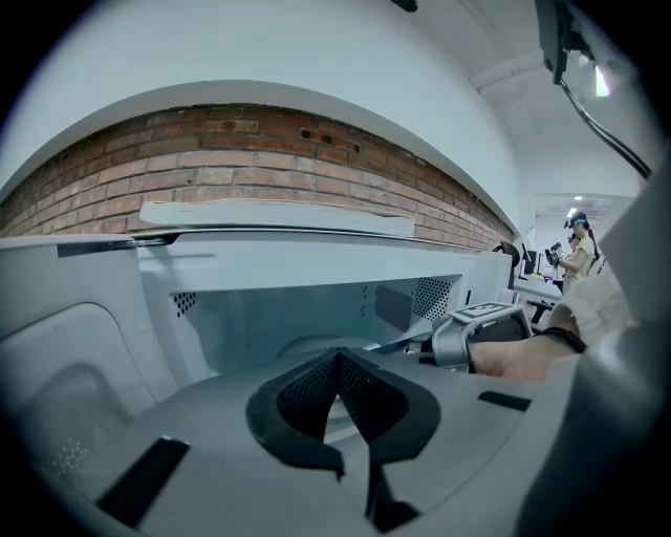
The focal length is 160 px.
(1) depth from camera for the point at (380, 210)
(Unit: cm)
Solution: ~58.4 cm
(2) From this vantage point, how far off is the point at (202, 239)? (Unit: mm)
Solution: ~67 mm
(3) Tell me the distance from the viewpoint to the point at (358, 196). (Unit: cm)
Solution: ~53.7 cm
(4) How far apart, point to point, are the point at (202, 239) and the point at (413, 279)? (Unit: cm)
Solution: ~27.7 cm
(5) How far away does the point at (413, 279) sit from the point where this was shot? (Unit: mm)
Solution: ~256 mm
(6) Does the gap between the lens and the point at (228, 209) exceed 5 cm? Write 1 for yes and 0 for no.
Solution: 1
